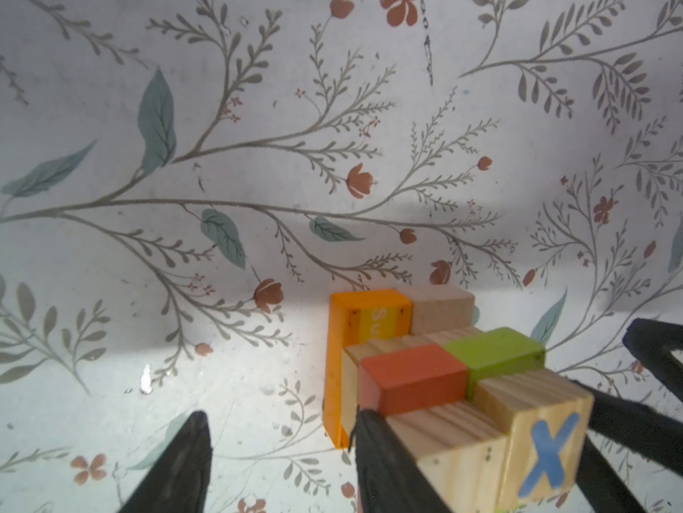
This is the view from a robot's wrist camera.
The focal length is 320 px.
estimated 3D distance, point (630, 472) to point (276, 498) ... 9.9 in
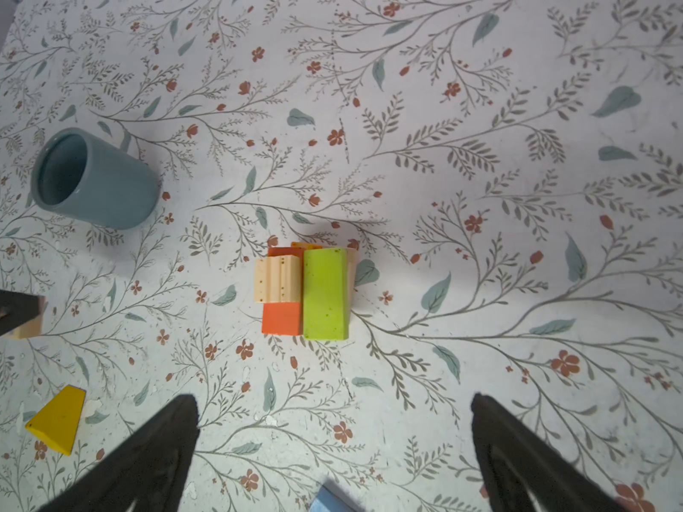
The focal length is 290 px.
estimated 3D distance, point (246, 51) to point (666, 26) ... 14.5 in
